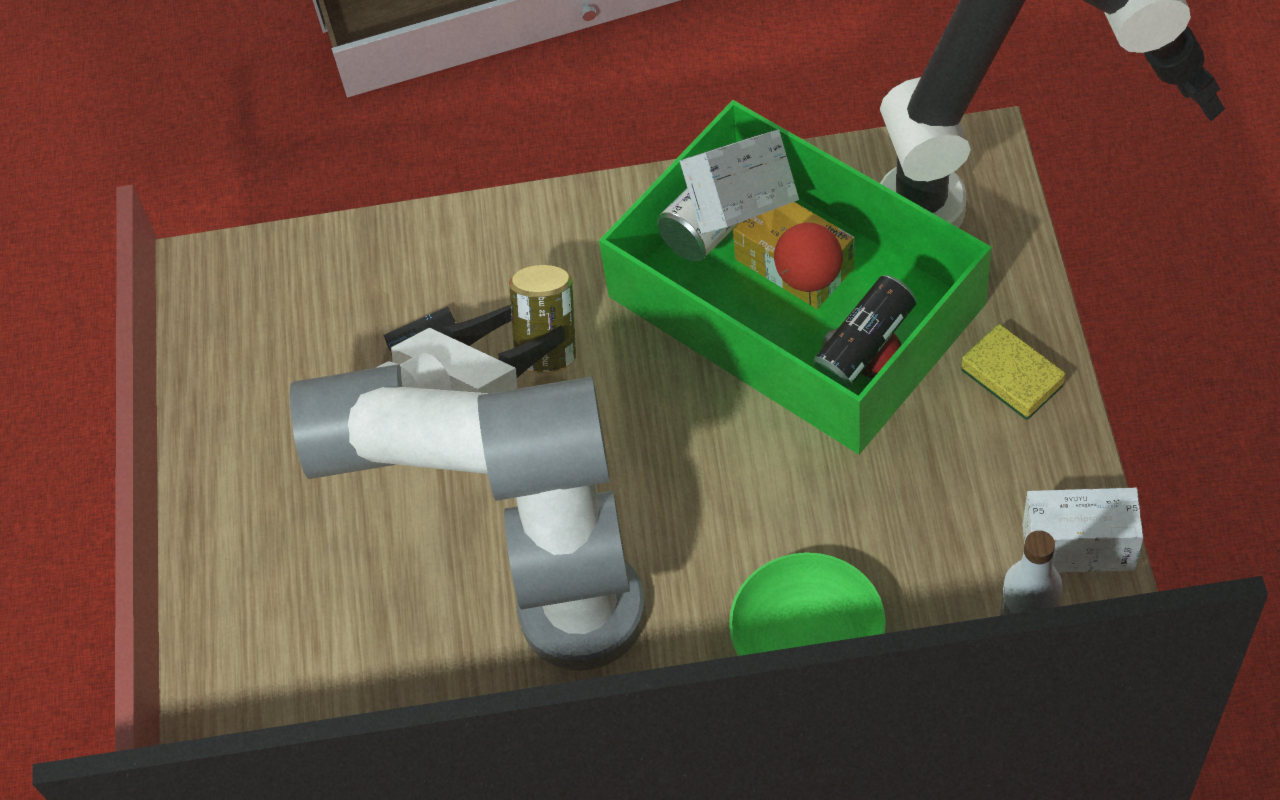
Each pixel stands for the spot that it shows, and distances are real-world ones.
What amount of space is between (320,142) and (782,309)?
4.239 feet

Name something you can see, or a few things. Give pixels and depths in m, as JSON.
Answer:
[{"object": "box", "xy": [1088, 527], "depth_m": 2.309}, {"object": "sponge", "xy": [1013, 371], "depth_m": 2.481}]

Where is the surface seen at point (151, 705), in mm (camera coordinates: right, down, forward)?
(-541, 338, 2349)

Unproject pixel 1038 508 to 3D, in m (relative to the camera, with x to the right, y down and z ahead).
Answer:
(0.437, 0.119, 2.326)

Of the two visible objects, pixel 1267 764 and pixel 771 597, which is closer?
pixel 771 597

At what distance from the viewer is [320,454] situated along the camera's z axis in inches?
89.90

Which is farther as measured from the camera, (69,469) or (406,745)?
(69,469)

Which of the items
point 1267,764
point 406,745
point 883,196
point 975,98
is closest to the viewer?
point 406,745

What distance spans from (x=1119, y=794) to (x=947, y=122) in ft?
2.577

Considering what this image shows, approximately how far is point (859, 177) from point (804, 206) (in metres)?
0.140

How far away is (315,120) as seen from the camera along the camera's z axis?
11.921 ft

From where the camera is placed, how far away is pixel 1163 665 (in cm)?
206.1

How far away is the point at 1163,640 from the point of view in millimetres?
2009

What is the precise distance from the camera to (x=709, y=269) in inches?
103.29

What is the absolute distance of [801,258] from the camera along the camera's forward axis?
245.5 centimetres

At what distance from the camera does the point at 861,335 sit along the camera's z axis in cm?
241.5

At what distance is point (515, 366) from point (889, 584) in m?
0.489

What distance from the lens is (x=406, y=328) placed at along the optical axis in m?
2.590
